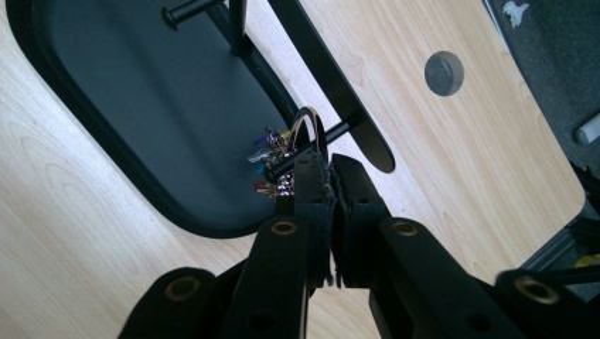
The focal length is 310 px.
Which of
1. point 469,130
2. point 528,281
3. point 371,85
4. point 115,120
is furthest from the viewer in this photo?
point 469,130

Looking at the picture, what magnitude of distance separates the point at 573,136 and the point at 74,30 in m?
1.593

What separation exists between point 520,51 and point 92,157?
1393 millimetres

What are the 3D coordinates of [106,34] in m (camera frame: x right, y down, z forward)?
(-0.172, -0.121, 0.273)

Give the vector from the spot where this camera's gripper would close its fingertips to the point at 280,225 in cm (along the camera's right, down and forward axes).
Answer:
(-1.3, 0.7, -3.6)

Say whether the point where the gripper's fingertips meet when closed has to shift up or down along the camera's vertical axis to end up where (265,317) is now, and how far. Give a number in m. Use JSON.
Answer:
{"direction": "down", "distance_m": 0.017}

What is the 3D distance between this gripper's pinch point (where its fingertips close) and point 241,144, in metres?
0.203

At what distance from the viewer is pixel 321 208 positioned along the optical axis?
8.1 cm

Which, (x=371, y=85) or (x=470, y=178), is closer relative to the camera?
(x=371, y=85)

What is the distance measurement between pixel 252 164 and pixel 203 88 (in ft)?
0.284

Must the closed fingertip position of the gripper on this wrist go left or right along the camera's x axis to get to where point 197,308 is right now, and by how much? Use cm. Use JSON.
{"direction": "left", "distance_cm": 2.6}

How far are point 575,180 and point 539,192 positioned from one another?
0.185ft

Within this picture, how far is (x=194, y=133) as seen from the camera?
0.293 meters

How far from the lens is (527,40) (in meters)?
1.137

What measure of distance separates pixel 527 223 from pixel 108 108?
1.592 ft

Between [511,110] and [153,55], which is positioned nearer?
[153,55]

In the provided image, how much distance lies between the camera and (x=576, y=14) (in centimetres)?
116.3

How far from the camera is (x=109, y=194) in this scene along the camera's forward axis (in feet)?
0.929

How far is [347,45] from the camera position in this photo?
321 millimetres

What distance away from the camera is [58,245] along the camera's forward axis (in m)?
0.278

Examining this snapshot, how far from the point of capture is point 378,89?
1.085ft

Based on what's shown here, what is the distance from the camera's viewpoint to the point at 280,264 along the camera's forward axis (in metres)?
0.061

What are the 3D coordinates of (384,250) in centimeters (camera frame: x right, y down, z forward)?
(1.9, 1.9, 7.1)

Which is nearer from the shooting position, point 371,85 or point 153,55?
point 153,55

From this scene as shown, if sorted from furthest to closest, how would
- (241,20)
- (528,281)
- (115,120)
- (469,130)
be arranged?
(469,130), (115,120), (241,20), (528,281)

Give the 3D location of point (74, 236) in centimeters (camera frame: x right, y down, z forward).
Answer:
(-20.7, 6.2, 28.0)

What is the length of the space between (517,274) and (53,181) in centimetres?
34.0
